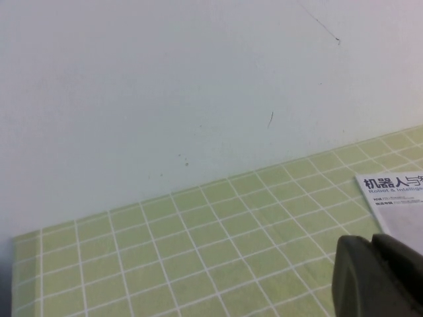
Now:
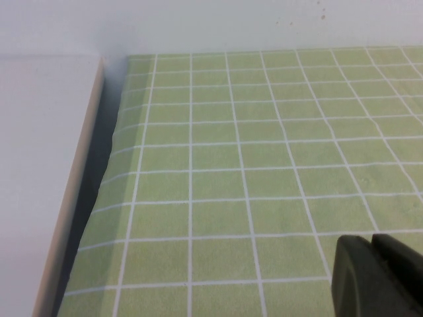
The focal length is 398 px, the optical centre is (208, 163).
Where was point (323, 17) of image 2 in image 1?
[187, 165]
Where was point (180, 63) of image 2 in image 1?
[66, 234]
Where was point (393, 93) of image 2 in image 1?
[257, 226]
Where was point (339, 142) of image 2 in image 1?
[221, 296]
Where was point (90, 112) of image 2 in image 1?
out of view
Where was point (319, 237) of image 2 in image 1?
out of view
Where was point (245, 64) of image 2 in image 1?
[128, 221]
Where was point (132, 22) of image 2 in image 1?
[10, 210]
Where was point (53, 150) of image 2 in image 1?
out of view
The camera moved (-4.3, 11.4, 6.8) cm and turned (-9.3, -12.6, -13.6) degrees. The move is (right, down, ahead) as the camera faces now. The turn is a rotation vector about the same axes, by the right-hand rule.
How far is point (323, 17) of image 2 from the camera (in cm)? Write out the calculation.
In image 1: (187, 165)
Lens distortion: small
Without the rotation = (187, 165) rotated by (9.3, 12.6, 13.6) degrees = (283, 105)
Parallax in y = 105 - 17 = 88 px
Pixels from centre = 105 - 163 = -58 px
Depth = (focal length * move down - pixels from centre * move ahead) / parallax = (398 * 11.4 - (-58) * 6.8) / 88 = (4537.2 - (-394.4)) / 88 = 4931.6 / 88 = 56.0 cm
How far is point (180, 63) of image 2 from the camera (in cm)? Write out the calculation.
In image 1: (66, 234)
Lens distortion: small
Without the rotation = (66, 234) rotated by (9.3, 12.6, 13.6) degrees = (155, 144)
Parallax in y = 144 - 63 = 81 px
Pixels from centre = 144 - 163 = -19 px
Depth = (focal length * move down - pixels from centre * move ahead) / parallax = (398 * 11.4 - (-19) * 6.8) / 81 = (4537.2 - (-129.2)) / 81 = 4666.4 / 81 = 57.6 cm
